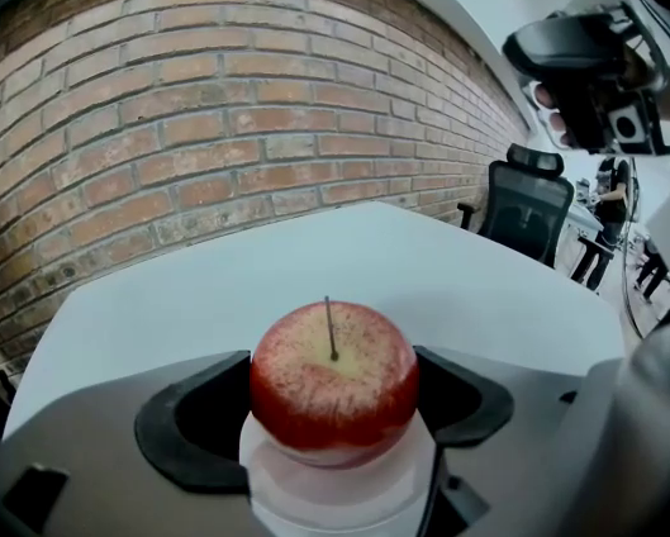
Question: Of pixel column 352, row 289 and pixel column 279, row 171, which one is farther from the camera?
Answer: Probably pixel column 279, row 171.

Question: I'm trying to tell which is farther from the camera, pixel column 251, row 331 or pixel column 189, row 110.
Answer: Farther: pixel column 189, row 110

Question: Could you estimate how far pixel column 267, row 269 is from the camera? Use centimetres.
Answer: Its depth is about 25.7 cm.

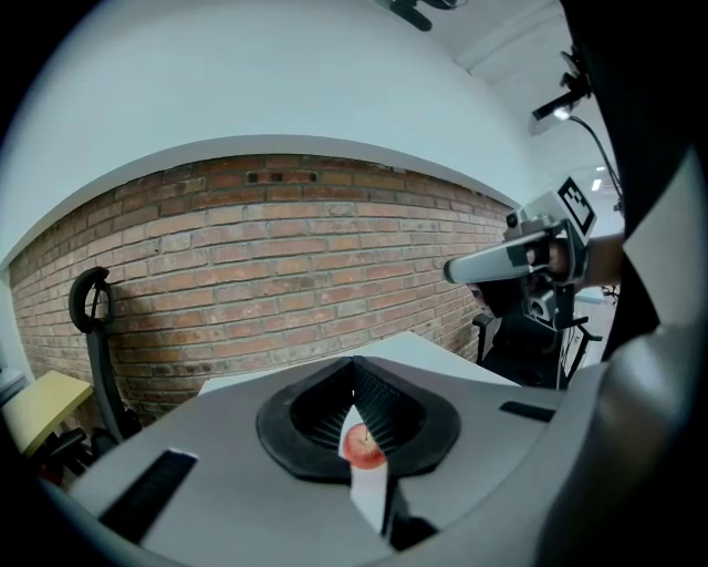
Question: Of pixel column 227, row 213 and pixel column 467, row 219, which one is farther from the camera?
Answer: Probably pixel column 467, row 219.

Question: I'm trying to tell which is farther from the camera, pixel column 350, row 425 or pixel column 330, row 153.
Answer: Farther: pixel column 330, row 153

Question: Could you estimate how far pixel column 399, row 177 is from the camera? Use centimetres.
Answer: Its depth is about 60.3 cm.

